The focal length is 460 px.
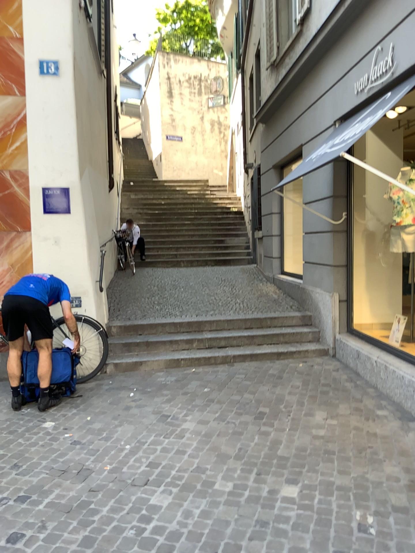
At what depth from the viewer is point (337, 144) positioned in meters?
3.47

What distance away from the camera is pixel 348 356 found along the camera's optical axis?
16.0 ft

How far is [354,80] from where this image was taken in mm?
4562

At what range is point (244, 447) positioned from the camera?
3.29 meters

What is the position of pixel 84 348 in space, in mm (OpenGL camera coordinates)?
(-1310, -771, -4867)

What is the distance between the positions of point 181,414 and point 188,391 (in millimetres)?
554

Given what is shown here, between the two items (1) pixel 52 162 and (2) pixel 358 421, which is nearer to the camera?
(2) pixel 358 421

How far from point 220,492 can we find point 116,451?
35.9 inches

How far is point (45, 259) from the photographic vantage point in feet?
16.1

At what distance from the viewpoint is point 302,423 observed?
3643 mm

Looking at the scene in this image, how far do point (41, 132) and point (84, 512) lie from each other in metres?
3.79

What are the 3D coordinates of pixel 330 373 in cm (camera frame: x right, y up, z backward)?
(127, -103, -478)

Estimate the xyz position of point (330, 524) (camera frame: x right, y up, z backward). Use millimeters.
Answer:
(644, -1316, -2424)

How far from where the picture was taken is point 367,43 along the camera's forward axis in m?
4.32

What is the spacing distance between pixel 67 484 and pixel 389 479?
2.00 metres

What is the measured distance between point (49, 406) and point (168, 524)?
2.07 meters

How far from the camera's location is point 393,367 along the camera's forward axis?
410 centimetres

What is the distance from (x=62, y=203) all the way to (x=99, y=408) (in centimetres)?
220

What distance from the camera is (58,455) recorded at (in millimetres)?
3250
